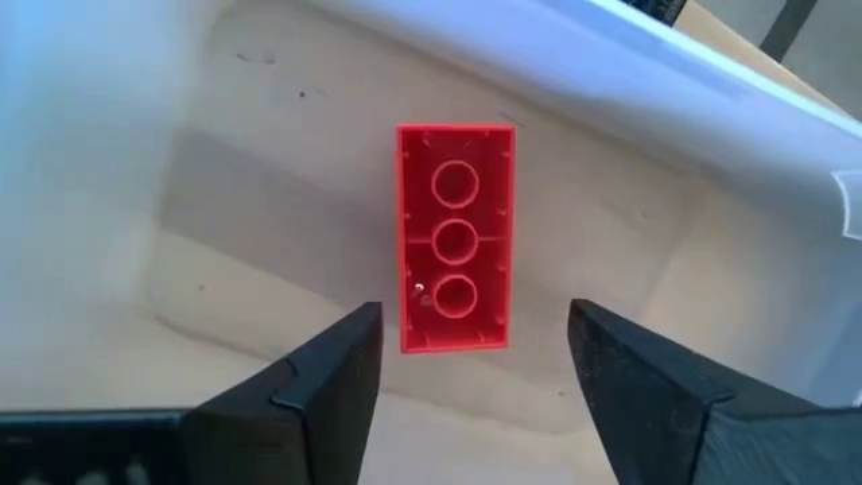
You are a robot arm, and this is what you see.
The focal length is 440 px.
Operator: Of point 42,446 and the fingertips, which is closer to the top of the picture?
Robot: The fingertips.
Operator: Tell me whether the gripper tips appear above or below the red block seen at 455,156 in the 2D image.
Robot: Below.
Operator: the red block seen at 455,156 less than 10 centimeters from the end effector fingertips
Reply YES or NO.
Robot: YES.
